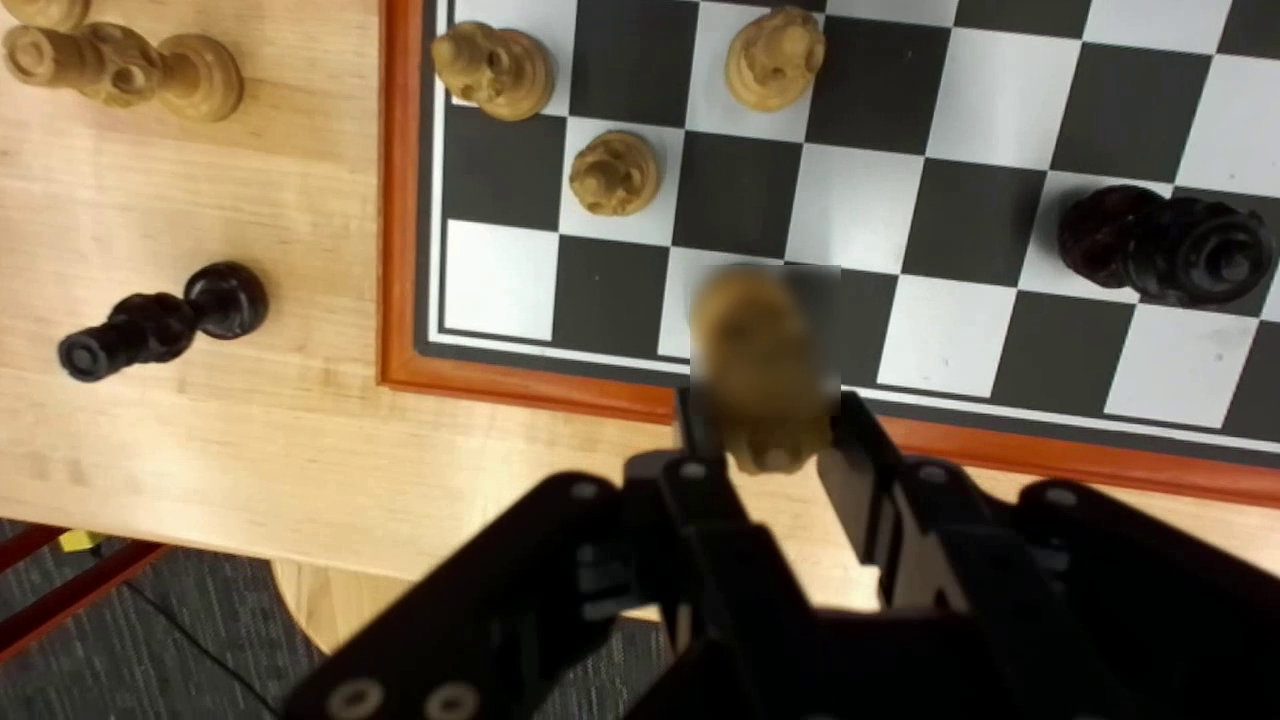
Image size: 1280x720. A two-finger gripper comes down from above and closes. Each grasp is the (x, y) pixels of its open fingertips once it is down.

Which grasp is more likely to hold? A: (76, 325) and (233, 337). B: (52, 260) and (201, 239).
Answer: A

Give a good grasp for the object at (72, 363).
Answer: [[123, 262], [186, 387]]

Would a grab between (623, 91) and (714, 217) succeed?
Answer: No

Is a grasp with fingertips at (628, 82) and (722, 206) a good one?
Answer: No

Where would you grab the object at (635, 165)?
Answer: [[592, 103], [634, 247]]

